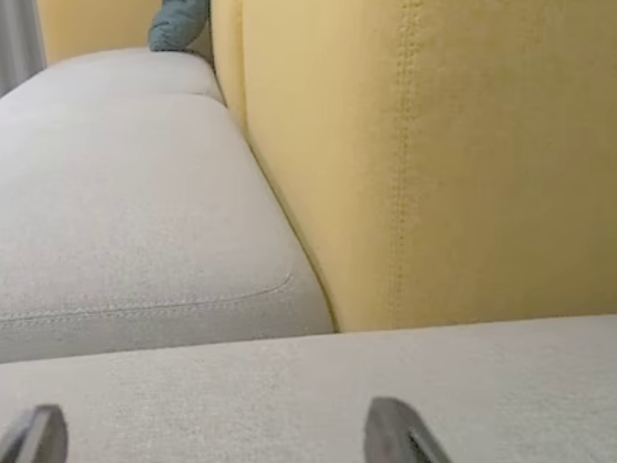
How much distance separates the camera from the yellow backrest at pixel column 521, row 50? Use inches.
About 20.9 in.

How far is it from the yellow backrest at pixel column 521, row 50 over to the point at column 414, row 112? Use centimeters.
About 7.5 cm.

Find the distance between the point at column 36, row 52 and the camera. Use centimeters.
About 364.8 cm.

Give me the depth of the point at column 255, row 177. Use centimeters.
About 97.4 cm.

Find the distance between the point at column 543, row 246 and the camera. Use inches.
About 22.6 in.

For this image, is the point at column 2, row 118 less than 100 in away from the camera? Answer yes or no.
Yes.

